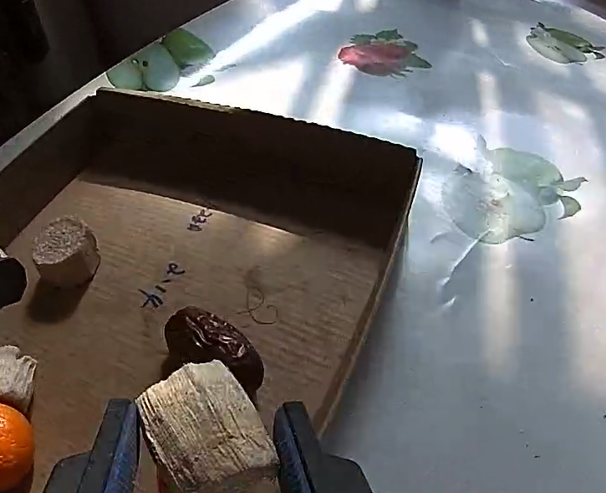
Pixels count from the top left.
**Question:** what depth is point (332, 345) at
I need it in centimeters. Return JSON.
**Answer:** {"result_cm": 21.1}

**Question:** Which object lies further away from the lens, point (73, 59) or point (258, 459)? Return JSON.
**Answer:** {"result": "point (73, 59)"}

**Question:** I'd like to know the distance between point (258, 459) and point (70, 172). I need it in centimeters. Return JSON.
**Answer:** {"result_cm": 24.6}

